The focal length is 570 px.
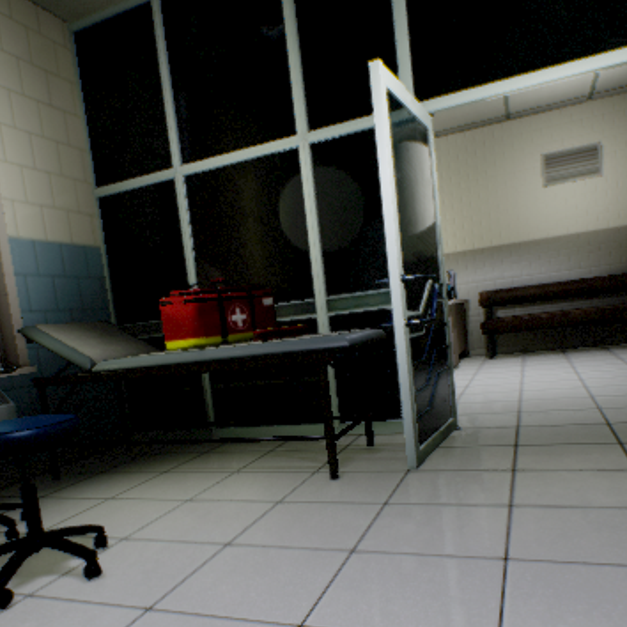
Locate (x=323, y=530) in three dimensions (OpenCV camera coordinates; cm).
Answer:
(4, 85, 212)

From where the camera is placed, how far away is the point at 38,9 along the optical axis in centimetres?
436

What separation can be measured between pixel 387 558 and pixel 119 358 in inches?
87.2

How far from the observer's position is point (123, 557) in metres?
2.03

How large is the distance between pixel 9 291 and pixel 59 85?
1.73 metres

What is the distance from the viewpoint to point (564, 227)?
841 centimetres

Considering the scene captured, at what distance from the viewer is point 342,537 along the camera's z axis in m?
2.02

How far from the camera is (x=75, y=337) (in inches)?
141

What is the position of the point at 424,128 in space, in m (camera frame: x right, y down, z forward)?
(0.65, -1.08, 3.65)

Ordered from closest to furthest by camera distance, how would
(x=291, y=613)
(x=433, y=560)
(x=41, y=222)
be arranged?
(x=291, y=613), (x=433, y=560), (x=41, y=222)

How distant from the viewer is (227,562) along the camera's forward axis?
189 cm

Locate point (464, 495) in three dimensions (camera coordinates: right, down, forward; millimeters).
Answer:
(644, 789, 2376)

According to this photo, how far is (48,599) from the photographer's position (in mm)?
1721

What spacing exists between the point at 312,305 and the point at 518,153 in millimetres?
5844

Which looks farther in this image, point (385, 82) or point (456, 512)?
point (385, 82)

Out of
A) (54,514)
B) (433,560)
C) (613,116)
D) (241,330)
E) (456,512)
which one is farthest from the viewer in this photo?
(613,116)

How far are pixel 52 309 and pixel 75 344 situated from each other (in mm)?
704

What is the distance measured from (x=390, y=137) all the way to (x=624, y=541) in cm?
208

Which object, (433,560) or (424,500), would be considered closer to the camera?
(433,560)

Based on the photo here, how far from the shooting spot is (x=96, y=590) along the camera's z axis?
1757 millimetres

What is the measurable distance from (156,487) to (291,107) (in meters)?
2.65

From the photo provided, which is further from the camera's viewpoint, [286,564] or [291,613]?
[286,564]

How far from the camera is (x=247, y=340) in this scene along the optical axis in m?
3.44
